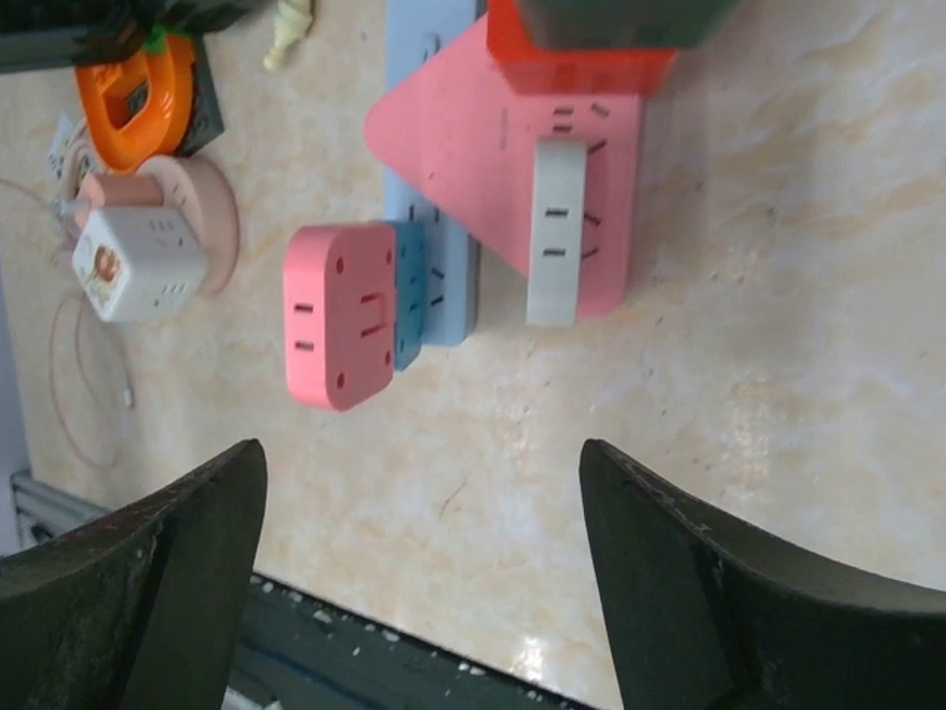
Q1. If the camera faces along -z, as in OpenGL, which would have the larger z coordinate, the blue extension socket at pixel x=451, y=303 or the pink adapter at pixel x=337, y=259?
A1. The pink adapter.

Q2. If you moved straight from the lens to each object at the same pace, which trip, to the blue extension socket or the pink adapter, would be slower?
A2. The blue extension socket.

